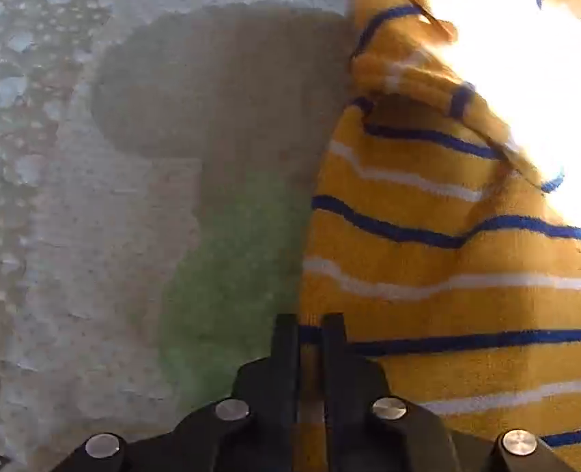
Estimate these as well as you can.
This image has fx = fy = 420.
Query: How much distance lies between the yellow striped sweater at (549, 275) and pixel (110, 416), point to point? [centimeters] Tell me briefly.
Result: I get 15.4 cm.
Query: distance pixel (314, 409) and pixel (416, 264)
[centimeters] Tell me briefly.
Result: They're about 5.7 cm apart.
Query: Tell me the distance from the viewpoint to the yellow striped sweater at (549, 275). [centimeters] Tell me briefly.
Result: It's 12.8 cm away.
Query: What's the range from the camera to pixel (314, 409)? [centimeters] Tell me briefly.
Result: The camera is 11.2 cm from pixel (314, 409).
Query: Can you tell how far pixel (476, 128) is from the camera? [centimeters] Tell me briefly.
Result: 13.2 cm or so.
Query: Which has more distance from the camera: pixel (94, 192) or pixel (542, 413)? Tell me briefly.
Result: Pixel (94, 192) lies farther out.
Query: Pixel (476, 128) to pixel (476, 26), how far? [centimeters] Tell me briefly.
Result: roughly 5.4 cm
